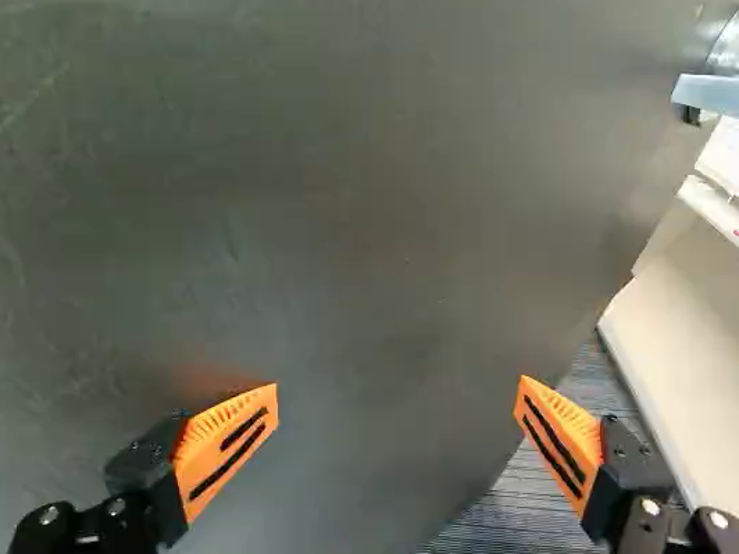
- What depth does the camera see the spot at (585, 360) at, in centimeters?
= 122.1
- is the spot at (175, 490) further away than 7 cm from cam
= Yes
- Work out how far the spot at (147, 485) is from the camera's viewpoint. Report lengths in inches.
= 3.9
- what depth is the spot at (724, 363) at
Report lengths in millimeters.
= 824
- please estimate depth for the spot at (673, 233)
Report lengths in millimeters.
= 1147
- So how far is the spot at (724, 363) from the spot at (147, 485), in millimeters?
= 1280
